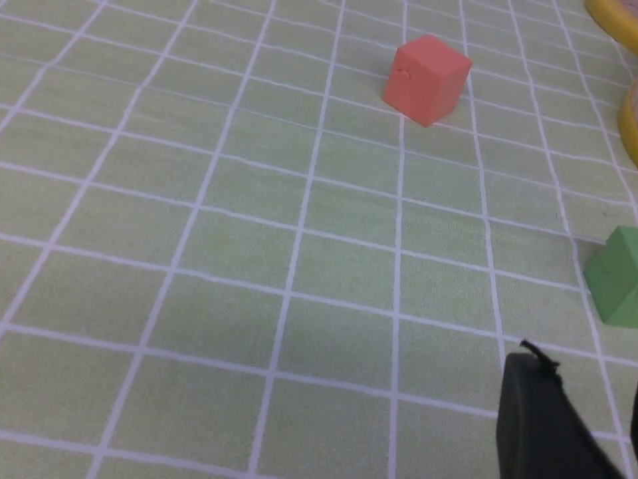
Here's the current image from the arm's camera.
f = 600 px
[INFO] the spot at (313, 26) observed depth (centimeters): 41.9
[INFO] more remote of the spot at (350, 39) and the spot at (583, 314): spot at (350, 39)
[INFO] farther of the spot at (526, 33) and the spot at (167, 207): spot at (526, 33)
